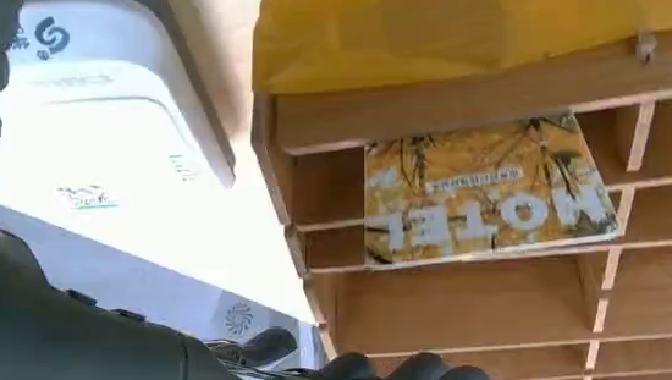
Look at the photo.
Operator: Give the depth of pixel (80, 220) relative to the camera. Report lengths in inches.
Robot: 10.5 in
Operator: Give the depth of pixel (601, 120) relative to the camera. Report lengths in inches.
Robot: 5.9 in
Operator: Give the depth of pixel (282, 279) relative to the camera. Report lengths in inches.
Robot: 17.6 in
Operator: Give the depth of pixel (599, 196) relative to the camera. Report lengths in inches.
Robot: 4.4 in
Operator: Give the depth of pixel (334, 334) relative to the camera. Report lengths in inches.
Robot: 8.1 in
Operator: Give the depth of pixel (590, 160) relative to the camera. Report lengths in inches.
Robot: 4.7 in
